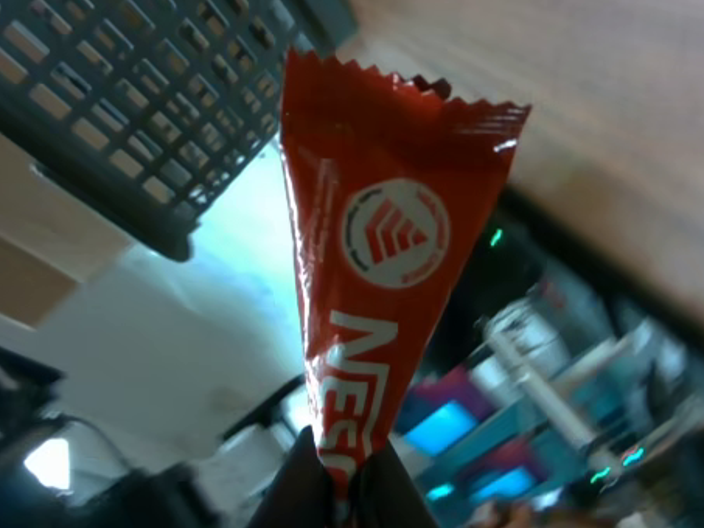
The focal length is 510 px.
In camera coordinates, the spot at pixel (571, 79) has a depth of 9in.
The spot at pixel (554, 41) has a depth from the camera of 8in.
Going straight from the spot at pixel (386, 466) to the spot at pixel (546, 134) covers 10in.
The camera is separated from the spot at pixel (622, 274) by 13in.
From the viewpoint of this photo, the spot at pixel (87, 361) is 128in away.
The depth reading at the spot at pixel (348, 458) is 3in.
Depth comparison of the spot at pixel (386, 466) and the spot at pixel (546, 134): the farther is the spot at pixel (546, 134).
